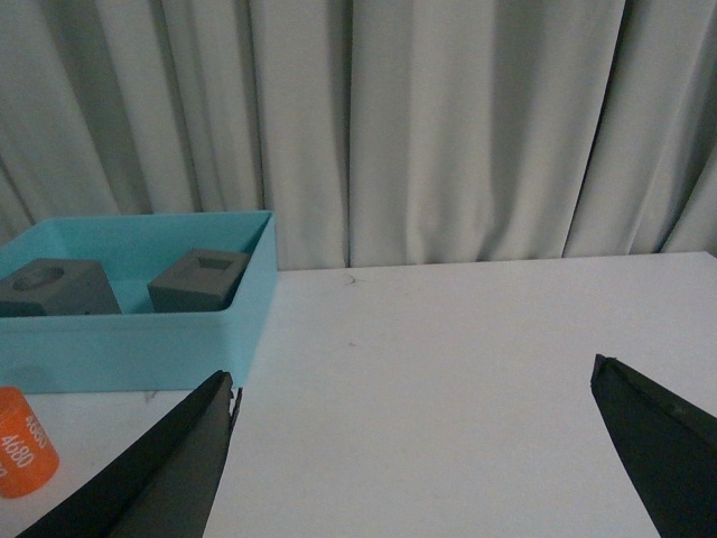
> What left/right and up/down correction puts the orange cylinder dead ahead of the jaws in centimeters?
27.0 to the left and 23.0 down
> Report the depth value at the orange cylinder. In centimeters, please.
35.0
